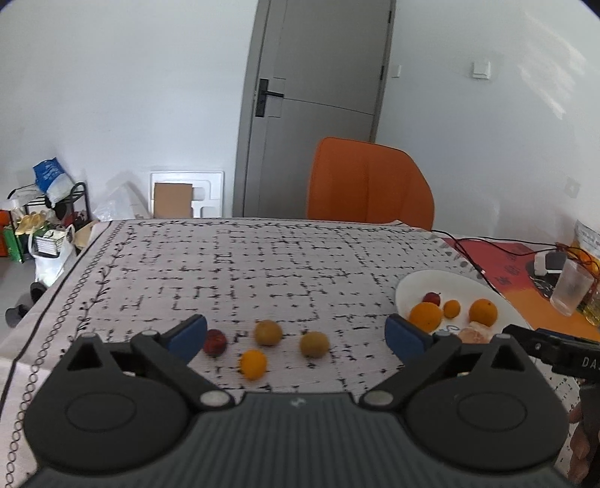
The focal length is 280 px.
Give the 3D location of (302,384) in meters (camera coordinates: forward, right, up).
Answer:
(0.227, 0.005, -0.118)

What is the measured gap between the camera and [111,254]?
349 mm

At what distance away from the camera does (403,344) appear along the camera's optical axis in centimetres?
11.1

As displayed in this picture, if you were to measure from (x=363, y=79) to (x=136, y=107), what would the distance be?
1420mm

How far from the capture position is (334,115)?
1601 millimetres

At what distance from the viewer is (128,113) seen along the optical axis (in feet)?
4.196

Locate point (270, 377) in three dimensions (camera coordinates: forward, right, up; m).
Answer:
(0.229, -0.024, -0.112)

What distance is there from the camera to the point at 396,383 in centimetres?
6.5

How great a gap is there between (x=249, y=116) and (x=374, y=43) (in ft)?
3.191

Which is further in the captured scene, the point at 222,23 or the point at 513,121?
the point at 222,23

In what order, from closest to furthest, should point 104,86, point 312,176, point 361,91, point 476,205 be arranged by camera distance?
point 312,176 < point 476,205 < point 104,86 < point 361,91

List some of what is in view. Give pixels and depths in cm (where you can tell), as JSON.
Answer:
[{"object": "plastic cup", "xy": [570, 287]}, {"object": "orange chair", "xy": [369, 184], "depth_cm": 86.1}, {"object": "small orange fruit", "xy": [253, 363], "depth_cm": 22.2}, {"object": "red fruit", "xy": [215, 342], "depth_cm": 23.2}]

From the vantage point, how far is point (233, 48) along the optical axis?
1.263m

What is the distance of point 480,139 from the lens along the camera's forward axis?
0.905 metres

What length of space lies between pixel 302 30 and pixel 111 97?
1.201 m

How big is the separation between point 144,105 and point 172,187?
547 mm

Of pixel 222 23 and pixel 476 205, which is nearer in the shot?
pixel 476 205

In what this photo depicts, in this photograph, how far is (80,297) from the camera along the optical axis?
0.260 metres
